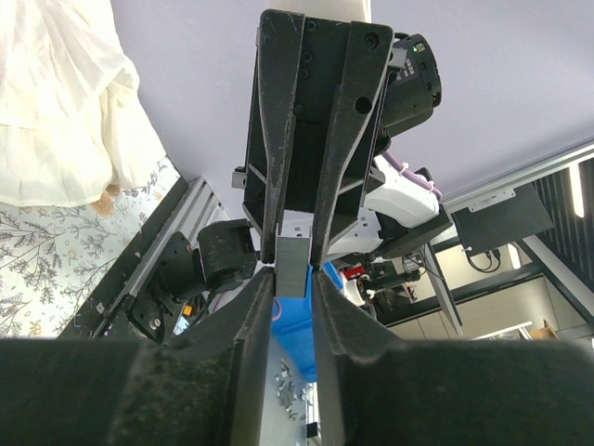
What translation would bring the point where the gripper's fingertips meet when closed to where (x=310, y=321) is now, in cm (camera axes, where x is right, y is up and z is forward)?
(2.7, -17.6, 60.8)

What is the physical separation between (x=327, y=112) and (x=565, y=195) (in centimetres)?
313.9

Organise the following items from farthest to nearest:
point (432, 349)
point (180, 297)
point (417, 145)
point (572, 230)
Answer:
point (572, 230) > point (417, 145) > point (180, 297) > point (432, 349)

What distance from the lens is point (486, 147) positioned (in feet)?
2.457

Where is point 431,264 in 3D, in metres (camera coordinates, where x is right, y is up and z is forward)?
(0.368, -0.101, 1.006)

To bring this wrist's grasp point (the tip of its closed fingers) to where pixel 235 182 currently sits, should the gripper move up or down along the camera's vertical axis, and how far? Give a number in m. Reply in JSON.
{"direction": "up", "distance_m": 0.046}

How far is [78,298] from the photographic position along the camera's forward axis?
38.9 centimetres

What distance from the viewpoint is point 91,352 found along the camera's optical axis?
0.033 meters

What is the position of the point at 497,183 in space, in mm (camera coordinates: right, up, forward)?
(430, 96, 775)

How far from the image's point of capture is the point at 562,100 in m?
0.698

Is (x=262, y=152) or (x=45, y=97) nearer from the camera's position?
(x=262, y=152)

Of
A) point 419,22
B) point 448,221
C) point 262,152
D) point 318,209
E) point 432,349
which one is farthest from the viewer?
point 419,22

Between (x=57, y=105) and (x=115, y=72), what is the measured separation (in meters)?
0.078

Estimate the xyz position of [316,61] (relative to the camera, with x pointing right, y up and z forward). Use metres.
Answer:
(0.008, 0.084, 0.181)

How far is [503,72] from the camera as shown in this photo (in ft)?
2.186

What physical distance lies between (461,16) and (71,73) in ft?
2.000

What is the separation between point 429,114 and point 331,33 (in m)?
0.146

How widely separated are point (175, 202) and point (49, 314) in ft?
1.153

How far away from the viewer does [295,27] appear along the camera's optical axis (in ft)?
0.562

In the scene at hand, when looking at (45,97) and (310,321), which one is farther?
(310,321)

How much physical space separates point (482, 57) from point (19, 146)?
0.724m

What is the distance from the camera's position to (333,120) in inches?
6.39

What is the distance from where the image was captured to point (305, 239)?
12.8 centimetres

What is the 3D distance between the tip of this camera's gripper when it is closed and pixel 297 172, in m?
0.074

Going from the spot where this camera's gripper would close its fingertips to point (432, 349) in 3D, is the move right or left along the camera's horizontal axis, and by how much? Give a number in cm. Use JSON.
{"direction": "right", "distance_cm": 1.6}

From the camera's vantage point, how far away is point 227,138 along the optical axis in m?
0.751

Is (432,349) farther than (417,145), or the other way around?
(417,145)
